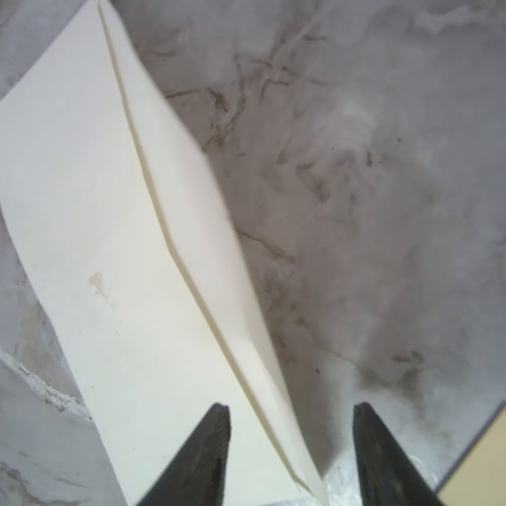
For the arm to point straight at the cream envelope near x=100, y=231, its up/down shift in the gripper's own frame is 3.5 cm up.
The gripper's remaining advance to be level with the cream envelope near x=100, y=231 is 6.5 cm.
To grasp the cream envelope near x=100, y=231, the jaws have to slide left.
